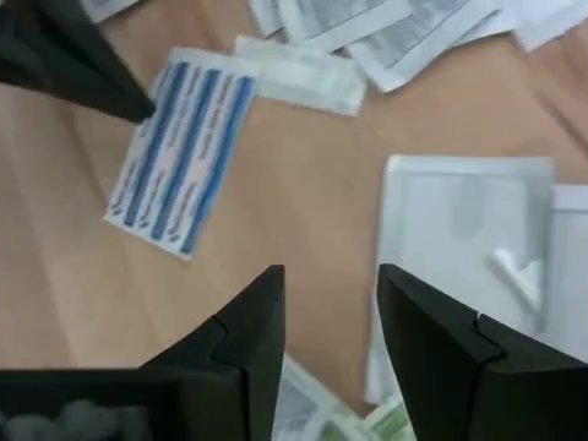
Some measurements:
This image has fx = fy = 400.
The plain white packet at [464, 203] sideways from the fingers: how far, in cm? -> right: 4.5
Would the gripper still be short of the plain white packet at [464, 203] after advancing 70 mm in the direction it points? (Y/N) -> N
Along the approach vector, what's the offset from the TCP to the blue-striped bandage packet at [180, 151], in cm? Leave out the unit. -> 8.1
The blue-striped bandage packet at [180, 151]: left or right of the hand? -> left
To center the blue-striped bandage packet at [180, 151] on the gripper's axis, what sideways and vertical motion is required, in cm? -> left: 6.5, up: 2.2
